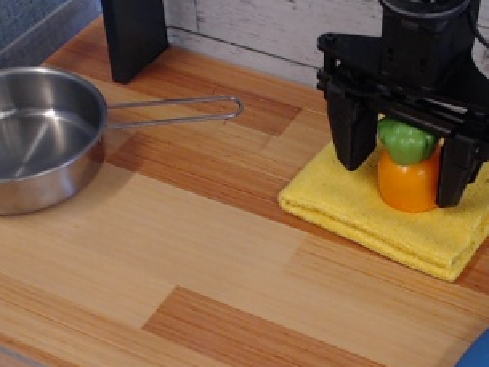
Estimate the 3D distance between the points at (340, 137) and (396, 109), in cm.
3.5
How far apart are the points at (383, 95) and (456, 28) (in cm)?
5.3
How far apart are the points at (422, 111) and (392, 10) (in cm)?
6.4
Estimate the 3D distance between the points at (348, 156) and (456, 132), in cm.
6.7
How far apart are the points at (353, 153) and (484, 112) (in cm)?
8.5
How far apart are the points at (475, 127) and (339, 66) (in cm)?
7.4
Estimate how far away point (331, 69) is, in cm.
47.7
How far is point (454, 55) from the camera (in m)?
0.45
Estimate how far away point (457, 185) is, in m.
0.47
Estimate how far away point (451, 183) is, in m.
0.47
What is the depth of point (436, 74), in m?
0.44
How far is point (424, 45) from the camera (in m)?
0.43
